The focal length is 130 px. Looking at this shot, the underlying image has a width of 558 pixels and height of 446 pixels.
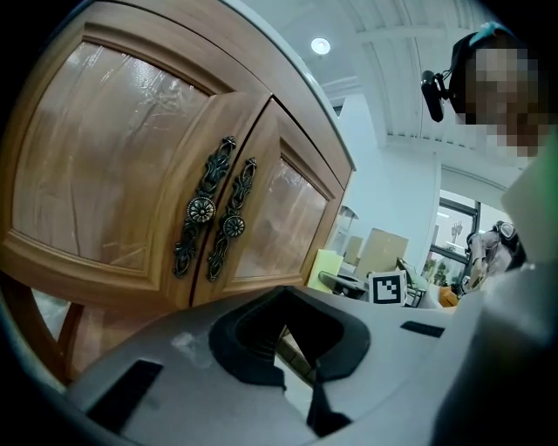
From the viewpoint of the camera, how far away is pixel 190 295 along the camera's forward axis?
12.1 centimetres

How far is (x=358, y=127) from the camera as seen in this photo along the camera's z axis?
2424 mm

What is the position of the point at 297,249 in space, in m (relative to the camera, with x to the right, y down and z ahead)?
(0.033, 0.055, 0.261)

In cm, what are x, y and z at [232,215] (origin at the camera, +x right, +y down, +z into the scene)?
(-5.1, -0.7, 13.1)

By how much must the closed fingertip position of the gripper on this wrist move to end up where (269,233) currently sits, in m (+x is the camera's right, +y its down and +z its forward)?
(-0.025, -0.038, 0.082)

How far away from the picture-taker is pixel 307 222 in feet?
0.83

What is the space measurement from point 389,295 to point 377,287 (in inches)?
1.08

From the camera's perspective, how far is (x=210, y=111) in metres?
0.09

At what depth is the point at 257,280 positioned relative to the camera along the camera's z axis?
7.98 inches

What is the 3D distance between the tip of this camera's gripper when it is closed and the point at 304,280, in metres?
0.23

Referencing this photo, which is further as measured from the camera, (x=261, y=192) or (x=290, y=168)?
(x=290, y=168)

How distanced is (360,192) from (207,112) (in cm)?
263.7

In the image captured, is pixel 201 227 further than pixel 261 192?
No

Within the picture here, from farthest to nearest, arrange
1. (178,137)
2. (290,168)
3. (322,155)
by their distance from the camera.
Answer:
1. (322,155)
2. (290,168)
3. (178,137)

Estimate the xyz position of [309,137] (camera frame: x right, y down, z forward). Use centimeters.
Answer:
(4.3, -13.0, 17.9)

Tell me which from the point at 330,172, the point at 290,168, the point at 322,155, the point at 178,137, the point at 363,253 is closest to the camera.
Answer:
the point at 178,137

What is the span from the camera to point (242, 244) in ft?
0.53

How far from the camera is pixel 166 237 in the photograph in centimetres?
9.4

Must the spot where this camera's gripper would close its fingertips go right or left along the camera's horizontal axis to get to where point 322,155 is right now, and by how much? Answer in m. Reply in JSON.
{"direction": "right", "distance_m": 0.064}

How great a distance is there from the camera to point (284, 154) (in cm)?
16.2

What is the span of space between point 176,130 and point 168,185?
0.05 meters

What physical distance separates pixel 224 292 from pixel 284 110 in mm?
249

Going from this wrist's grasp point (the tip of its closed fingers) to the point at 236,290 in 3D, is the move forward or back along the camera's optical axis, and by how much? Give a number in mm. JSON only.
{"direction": "forward", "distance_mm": 61}

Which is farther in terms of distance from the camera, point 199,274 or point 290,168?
point 290,168

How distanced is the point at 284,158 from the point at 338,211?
0.721 feet

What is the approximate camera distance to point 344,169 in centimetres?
29.0

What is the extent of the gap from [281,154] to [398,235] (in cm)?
238.2
